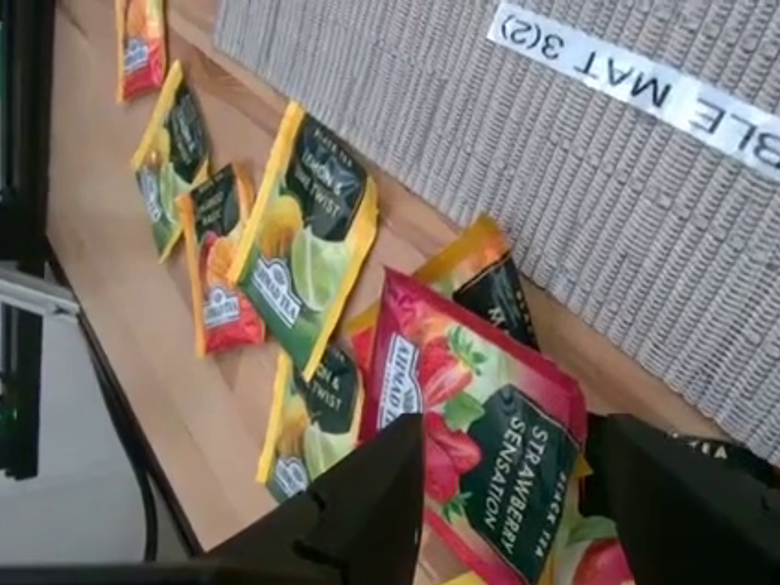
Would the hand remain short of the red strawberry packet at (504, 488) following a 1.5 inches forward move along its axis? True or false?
false

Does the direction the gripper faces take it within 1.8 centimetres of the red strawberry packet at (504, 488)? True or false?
false

